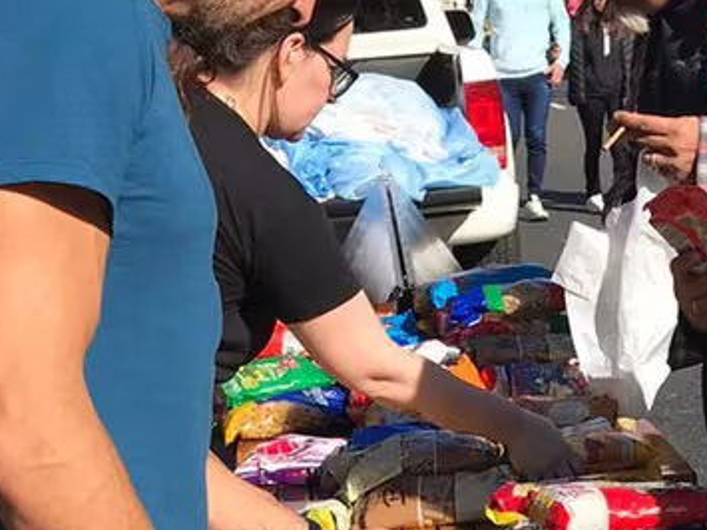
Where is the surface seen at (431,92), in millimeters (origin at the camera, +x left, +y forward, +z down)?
(-397, 8030, -874)

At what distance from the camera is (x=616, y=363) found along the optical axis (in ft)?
11.7

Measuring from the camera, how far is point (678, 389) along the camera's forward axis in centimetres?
683

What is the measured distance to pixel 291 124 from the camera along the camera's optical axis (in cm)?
355

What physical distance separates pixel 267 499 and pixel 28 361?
107 centimetres

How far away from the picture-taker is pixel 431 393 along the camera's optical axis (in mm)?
3045

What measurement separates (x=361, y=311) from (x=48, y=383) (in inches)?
61.9

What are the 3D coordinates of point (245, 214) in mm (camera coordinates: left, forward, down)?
(179, 2702, -86)

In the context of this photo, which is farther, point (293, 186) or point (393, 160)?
point (393, 160)

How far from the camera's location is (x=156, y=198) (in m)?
1.57

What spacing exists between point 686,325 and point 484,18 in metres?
8.52

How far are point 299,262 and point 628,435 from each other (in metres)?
0.85

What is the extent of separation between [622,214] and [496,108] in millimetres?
4575

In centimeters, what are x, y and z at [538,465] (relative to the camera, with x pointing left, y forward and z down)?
(-35, 299, 38)

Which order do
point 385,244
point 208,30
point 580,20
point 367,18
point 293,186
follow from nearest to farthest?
point 208,30 → point 293,186 → point 385,244 → point 367,18 → point 580,20

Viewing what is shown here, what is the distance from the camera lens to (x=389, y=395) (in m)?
3.05

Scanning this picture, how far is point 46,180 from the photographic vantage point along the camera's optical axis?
143cm

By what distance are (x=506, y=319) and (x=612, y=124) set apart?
673 mm

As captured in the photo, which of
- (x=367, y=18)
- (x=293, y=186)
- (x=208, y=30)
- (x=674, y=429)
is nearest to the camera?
(x=208, y=30)

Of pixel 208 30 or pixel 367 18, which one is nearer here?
pixel 208 30

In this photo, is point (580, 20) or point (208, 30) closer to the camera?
point (208, 30)

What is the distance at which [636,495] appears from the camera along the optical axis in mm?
2785

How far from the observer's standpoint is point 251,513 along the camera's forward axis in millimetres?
2386
